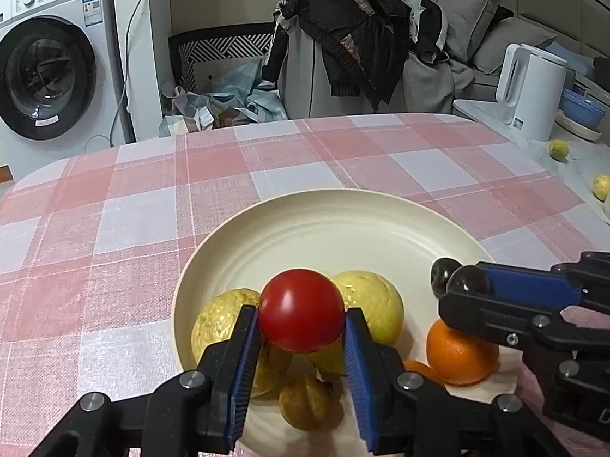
[request] In a largest-first ranking, would it be wrong to place the electric kettle at (532, 73) ahead of the small tan-brown round fruit at (305, 397)?
[reply] no
[request] Treating the image as a 2D array with row 0 at the bottom, is the electric kettle at (532, 73) in a lower-numbered row than the small tan-brown round fruit at (305, 397)?
[reply] no
[request] Horizontally in the camera view, the space between the red tomato at (299, 304) and the electric kettle at (532, 73) lies on which side of the electric kettle at (532, 73), right or left?
[reply] left
[request] Filling the blank in 'the red tomato at (299, 304) is to the ___ of the electric kettle at (532, 73)', which word makes it true, right or left?
[reply] left
[request] Would the lens need a longer focus distance for the electric kettle at (532, 73) than for the small tan-brown round fruit at (305, 397)?
[reply] yes
[request] If someone claimed the small tan-brown round fruit at (305, 397) is larger than the electric kettle at (532, 73), would they be in error?
[reply] yes
